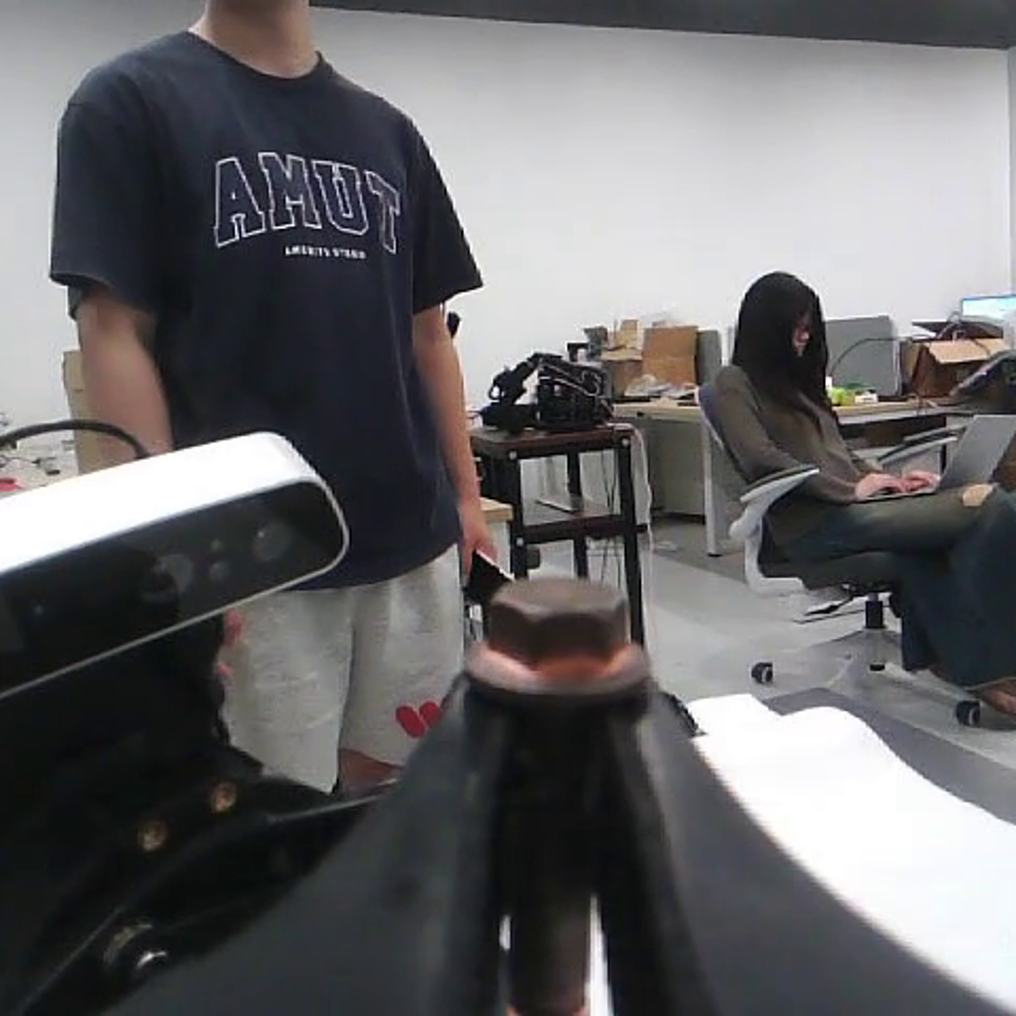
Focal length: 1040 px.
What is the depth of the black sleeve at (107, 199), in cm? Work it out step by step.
Real size ≈ 17.5 cm
Edge pixels: (105, 285), (111, 109)
Size in pixels = √((111 - 105)² + (285 - 109)²) = 176 px
Distance = focal length · real size / size in pixels = 1040 · 17.5 / 176 = 103.4 cm
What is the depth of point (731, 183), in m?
5.53
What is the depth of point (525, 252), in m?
5.15
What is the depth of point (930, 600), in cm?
270.5
